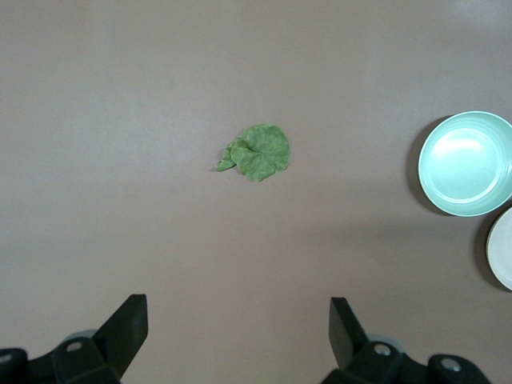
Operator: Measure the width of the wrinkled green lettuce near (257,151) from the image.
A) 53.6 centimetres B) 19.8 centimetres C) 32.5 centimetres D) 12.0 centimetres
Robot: D) 12.0 centimetres
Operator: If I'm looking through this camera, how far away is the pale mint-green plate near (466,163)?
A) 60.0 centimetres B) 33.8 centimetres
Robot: A) 60.0 centimetres
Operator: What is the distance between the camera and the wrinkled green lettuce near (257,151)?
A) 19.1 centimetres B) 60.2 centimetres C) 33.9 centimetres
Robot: B) 60.2 centimetres
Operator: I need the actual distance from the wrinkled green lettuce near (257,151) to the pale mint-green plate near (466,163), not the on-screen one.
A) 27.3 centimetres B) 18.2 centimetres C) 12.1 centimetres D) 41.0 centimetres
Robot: D) 41.0 centimetres
